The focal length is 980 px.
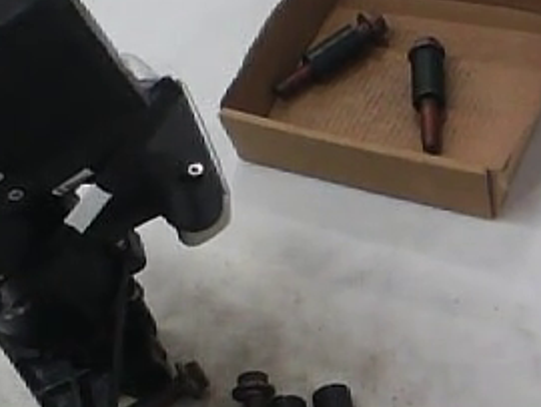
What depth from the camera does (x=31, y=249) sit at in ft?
1.161

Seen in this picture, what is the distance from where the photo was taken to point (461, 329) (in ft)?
1.508

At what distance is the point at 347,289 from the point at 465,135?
0.359ft

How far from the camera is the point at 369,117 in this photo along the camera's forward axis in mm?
551

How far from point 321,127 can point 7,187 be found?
0.254 metres

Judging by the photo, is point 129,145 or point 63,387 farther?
point 63,387

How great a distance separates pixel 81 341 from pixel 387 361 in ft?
0.491

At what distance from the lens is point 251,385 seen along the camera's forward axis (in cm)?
45.0

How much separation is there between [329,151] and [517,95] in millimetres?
111

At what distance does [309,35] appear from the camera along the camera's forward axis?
595 mm

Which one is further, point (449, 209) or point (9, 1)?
point (449, 209)

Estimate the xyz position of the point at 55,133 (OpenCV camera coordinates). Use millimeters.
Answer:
(-72, -23, 330)

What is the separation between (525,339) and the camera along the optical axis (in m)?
0.449

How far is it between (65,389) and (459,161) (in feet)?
0.707

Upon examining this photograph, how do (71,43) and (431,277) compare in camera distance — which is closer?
(71,43)

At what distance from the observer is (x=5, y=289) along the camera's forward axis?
0.358 meters

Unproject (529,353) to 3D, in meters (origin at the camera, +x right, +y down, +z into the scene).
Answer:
(0.118, 0.068, 0.444)

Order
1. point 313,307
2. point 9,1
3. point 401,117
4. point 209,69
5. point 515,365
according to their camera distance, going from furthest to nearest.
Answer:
point 209,69 > point 401,117 > point 313,307 > point 515,365 > point 9,1

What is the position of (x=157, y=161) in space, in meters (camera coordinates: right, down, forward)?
(-0.041, -0.015, 0.358)

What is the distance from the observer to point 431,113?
1.732 ft

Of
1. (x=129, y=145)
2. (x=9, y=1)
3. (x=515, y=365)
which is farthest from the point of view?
(x=515, y=365)

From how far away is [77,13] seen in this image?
12.33 inches

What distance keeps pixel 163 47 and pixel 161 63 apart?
14 millimetres
